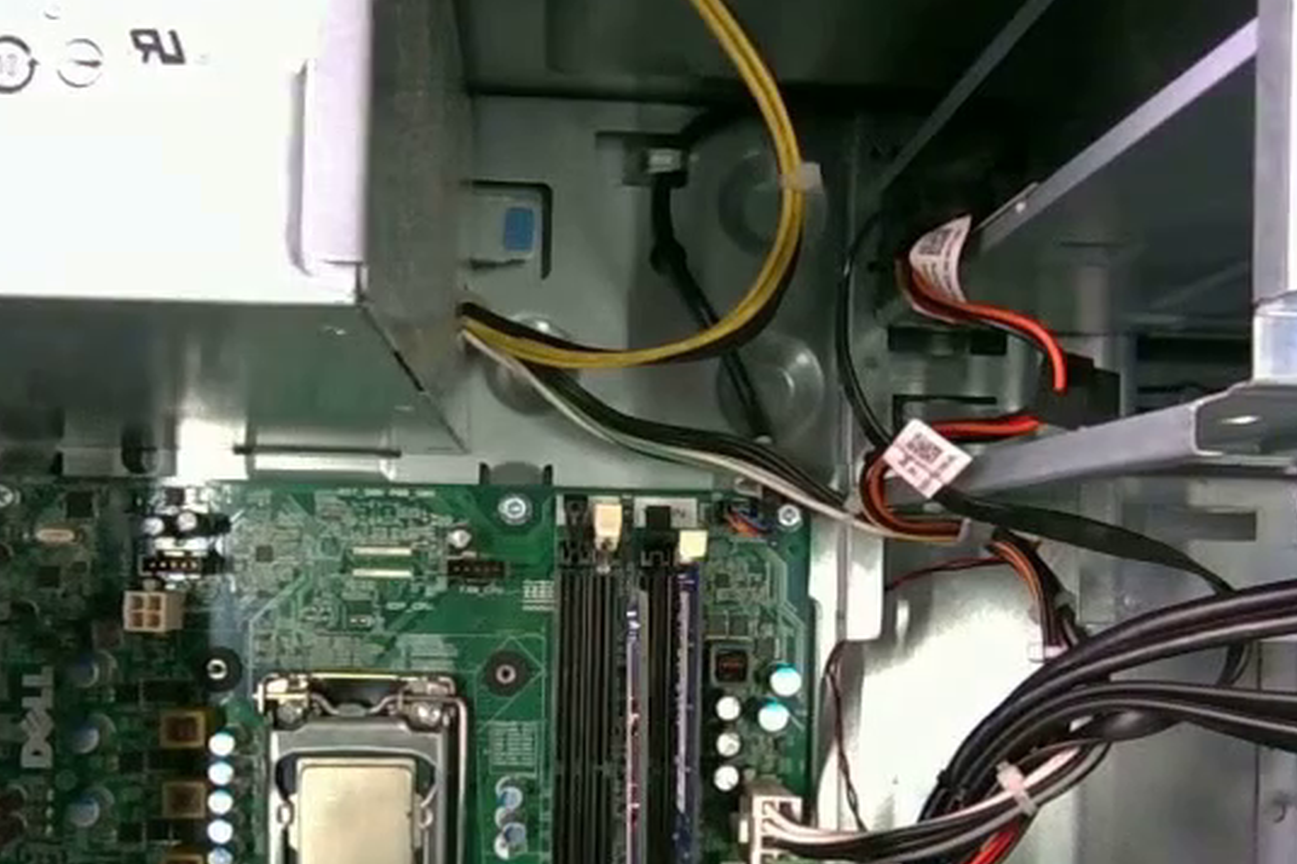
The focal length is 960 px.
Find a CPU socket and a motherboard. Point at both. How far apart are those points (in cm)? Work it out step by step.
CPU socket: at (364, 749), depth ≈ 24.7 cm
Motherboard: at (294, 768), depth ≈ 24.7 cm
Gap across the image ≈ 1.9 cm
Depth gap = 24.7 - 24.7 = 0.0 cm
Distance = √(gap across the image² + depth gap²) = √(1.9² + 0.0²) = 1.9 cm
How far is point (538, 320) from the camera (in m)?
0.264
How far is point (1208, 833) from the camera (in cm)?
28.2
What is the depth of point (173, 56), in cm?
10.9
